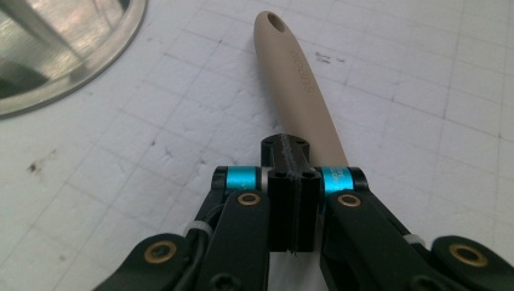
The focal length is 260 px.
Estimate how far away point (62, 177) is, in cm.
11.5
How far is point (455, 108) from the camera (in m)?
0.13
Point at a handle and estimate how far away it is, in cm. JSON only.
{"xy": [301, 104], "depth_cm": 9.8}
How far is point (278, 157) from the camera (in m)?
0.08
